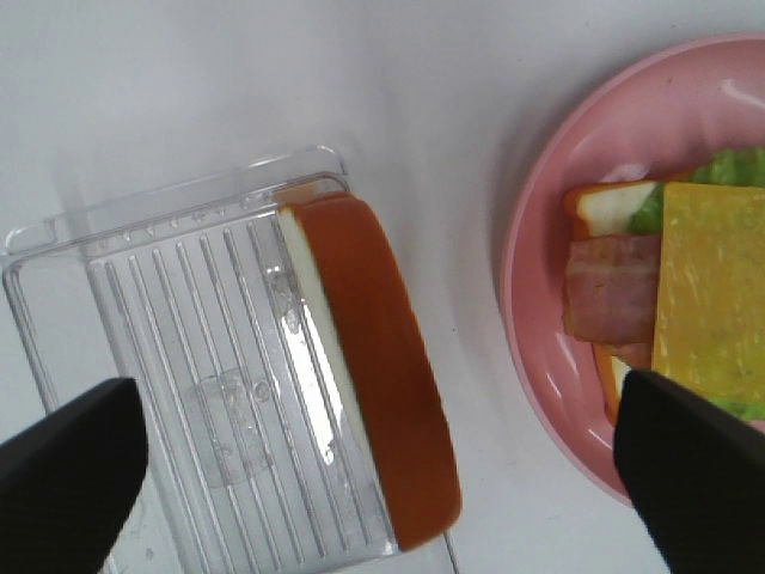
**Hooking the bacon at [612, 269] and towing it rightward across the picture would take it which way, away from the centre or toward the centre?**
Away from the centre.

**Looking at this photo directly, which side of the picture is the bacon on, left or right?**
Right.

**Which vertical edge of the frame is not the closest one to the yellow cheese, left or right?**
Left.

